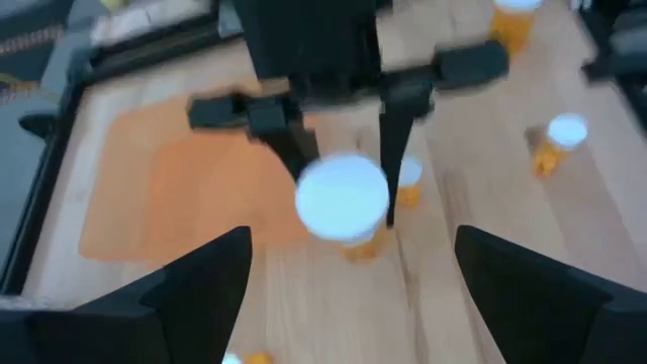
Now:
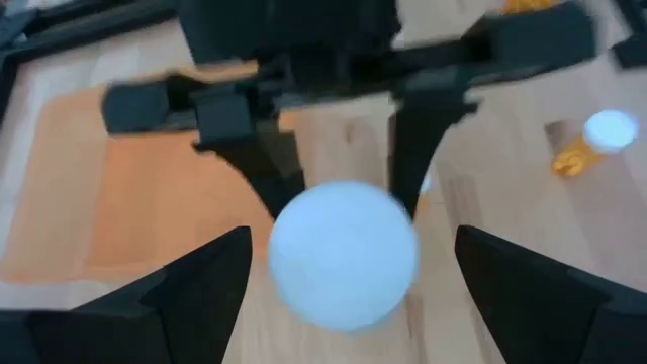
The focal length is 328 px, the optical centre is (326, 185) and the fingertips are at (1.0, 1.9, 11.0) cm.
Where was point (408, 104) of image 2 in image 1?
[386, 107]
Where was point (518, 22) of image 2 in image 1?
[457, 54]
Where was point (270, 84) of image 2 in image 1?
[297, 94]
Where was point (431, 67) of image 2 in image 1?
[405, 82]
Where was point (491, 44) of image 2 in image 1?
[440, 69]
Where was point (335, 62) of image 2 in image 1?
[338, 81]
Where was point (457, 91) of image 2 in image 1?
[423, 97]
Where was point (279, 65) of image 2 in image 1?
[302, 81]
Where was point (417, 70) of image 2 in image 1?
[396, 85]
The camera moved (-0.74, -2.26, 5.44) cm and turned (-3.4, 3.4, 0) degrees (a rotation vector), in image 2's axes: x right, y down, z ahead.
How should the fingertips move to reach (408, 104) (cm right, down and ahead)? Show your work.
In image 1: (386, 107)
Lens distortion: small
With the camera's turn undone = (386, 107) rotated by (3.4, -3.4, 0) degrees = (367, 87)
Parallax in x = 367 - 408 = -41 px
Pixels from centre = 367 - 326 = 41 px
Depth = (focal length · move right - pixels from centre · move ahead) / parallax = (328 · (-0.74) - 41 · 5.44) / (-41) = (-242.72 - 223.04) / (-41) = -465.76 / (-41) = 11.4 cm
Right of the camera = (x - centre x) · depth / focal length = (408 - 326) · 11.4 / 328 = 2.9 cm
Down from the camera = (y - centre y) · depth / focal length = (104 - 185) · 11.4 / 328 = -2.8 cm
Offset = (right, down, depth) - fingertips = (2.9, -2.8, 11.4) - (1.0, 1.9, 11.0) = (1.9, -4.7, 0.4) cm
Between the fingers? no
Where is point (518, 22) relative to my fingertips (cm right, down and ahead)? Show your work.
In image 1: (457, 54)
Lens distortion: small
With the camera's turn undone = (457, 54) rotated by (3.4, -3.4, 0) degrees = (438, 34)
Parallax in x = 438 - 518 = -80 px
Pixels from centre = 438 - 326 = 112 px
Depth = (focal length · move right - pixels from centre · move ahead) / parallax = (328 · (-0.74) - 112 · 5.44) / (-80) = (-242.72 - 609.28) / (-80) = -852 / (-80) = 10.7 cm
Right of the camera = (x - centre x) · depth / focal length = (518 - 326) · 10.7 / 328 = 6.3 cm
Down from the camera = (y - centre y) · depth / focal length = (22 - 185) · 10.7 / 328 = -5.3 cm
Offset = (right, down, depth) - fingertips = (6.3, -5.3, 10.7) - (1.0, 1.9, 11.0) = (5.3, -7.2, -0.3) cm
Between the fingers? no
